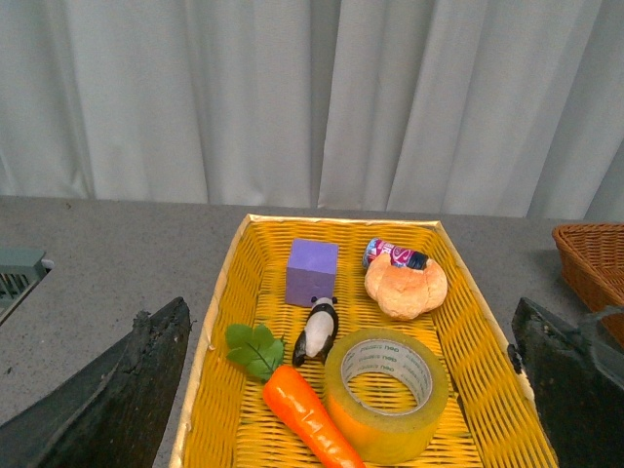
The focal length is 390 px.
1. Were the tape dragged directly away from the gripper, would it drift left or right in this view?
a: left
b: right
b
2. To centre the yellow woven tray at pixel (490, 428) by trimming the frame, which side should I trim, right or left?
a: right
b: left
b
